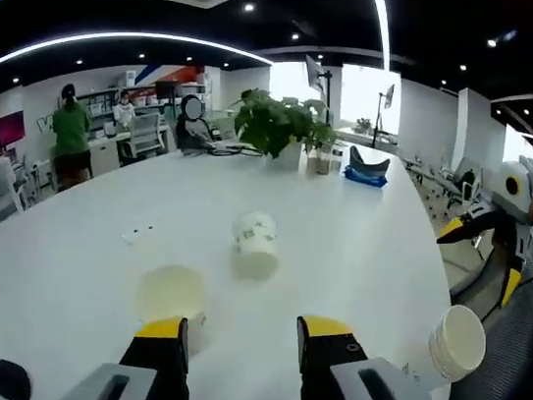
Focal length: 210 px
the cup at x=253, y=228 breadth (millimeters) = 56
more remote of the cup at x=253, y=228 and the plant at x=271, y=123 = plant
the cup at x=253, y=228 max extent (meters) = 0.098
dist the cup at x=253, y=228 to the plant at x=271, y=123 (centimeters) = 48.2
